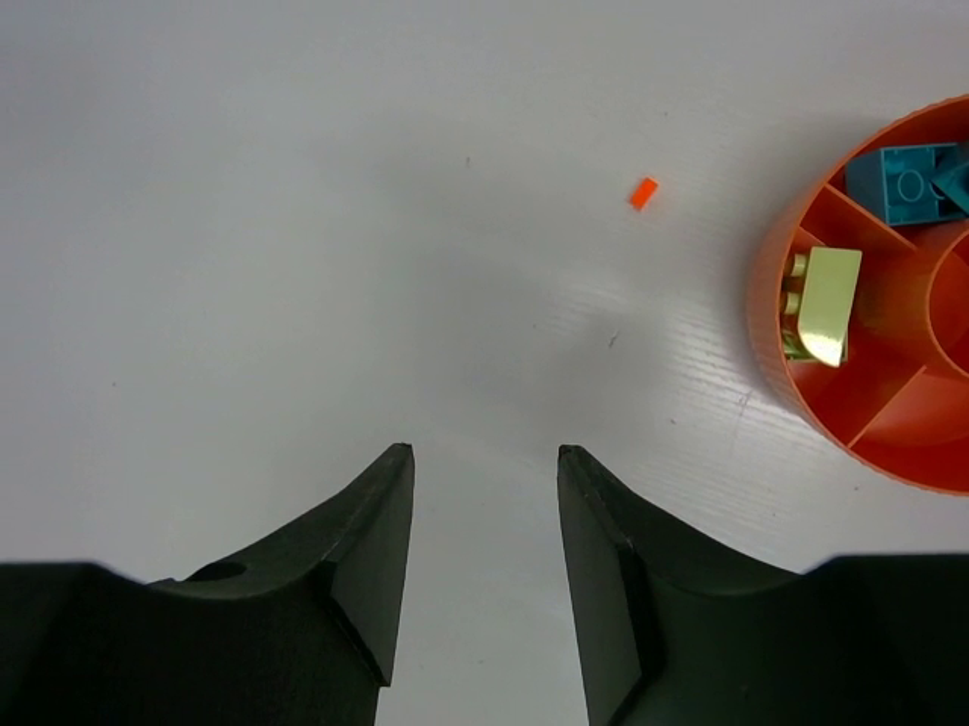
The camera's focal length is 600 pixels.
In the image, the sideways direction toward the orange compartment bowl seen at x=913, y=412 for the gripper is right.
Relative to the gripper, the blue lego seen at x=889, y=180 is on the right.
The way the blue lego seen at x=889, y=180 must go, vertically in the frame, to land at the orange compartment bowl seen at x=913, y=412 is down.
